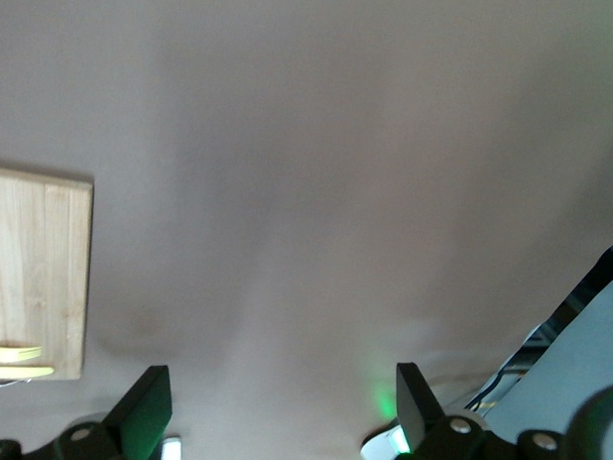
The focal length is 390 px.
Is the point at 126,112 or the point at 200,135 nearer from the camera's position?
the point at 126,112

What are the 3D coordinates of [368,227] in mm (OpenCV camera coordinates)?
(85, -3, 527)

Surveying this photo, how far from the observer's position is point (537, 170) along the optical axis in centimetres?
53.9

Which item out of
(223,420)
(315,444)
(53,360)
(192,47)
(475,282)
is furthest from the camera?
(315,444)

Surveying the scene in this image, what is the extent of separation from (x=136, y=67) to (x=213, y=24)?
0.08 metres

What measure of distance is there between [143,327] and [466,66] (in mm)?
533

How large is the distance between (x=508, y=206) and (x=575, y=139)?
0.12m

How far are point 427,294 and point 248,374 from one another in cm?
33.3

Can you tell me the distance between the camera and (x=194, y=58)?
360 millimetres

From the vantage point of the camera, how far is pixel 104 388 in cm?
59.8

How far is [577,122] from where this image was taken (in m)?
0.51

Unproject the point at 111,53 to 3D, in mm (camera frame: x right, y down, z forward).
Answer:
(-175, -159, 342)

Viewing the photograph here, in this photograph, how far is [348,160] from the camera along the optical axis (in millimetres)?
459

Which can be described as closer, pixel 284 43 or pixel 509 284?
pixel 284 43

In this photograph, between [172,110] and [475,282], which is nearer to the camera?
[172,110]

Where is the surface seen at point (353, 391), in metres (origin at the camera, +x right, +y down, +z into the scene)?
(0.095, 0.326, 0.773)

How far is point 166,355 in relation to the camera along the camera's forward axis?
1.921 ft

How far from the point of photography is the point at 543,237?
0.63 metres

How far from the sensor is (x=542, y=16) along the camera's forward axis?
0.41 metres

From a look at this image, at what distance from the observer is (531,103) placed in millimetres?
471

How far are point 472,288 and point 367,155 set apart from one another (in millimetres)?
355

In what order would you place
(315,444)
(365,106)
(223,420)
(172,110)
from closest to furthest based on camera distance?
1. (172,110)
2. (365,106)
3. (223,420)
4. (315,444)

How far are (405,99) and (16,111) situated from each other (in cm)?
38.9
